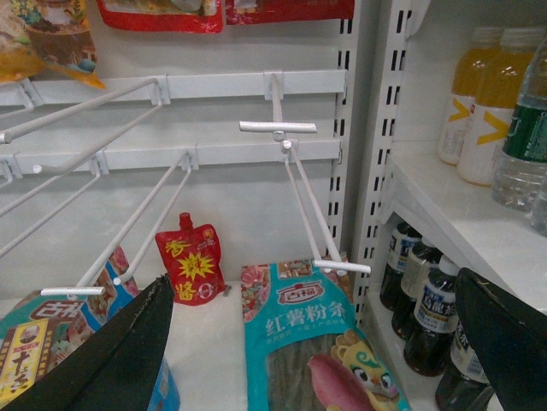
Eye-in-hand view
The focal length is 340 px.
The axial distance from the jaws to the teal noodle pack at [312, 361] is 21.6 cm.
Centering the tool tip on the teal noodle pack at [312, 361] calls for a sideways translation of 3.6 cm right.
In the eye-in-hand camera, the up/down gap between the gripper's aim and the teal noodle pack at [312, 361] is 32.7 cm down.
